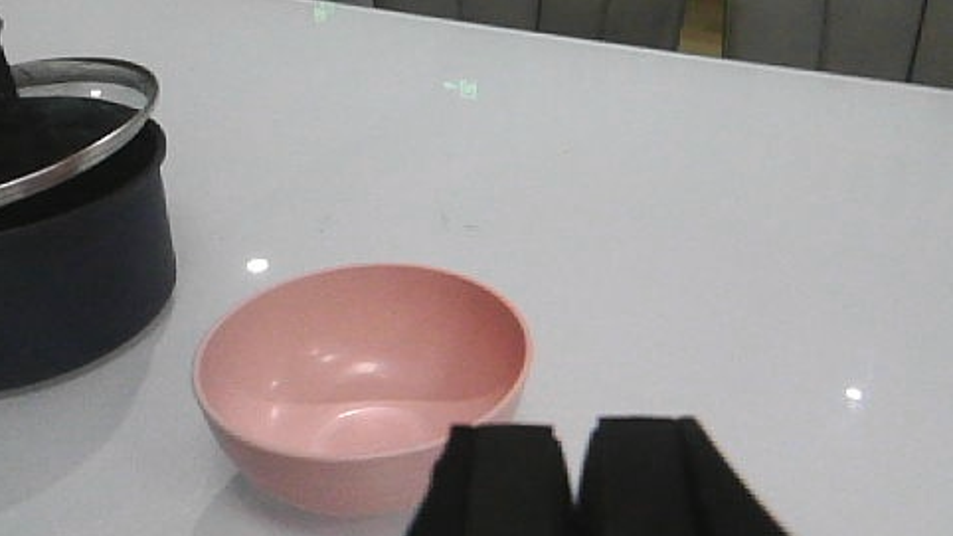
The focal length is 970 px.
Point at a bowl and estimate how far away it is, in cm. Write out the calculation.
Position in the image: (335, 380)
Edges: (247, 477), (466, 277)
Span in pixels = sqrt((466 - 247)^2 + (477 - 277)^2) = 297 px
True span ≈ 13.0 cm
Depth = focal length * true span / span in pixels = 970 * 13.0 / 297 = 42.5 cm
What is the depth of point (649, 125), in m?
0.764
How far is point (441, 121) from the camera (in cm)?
75.9
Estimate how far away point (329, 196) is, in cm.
63.9
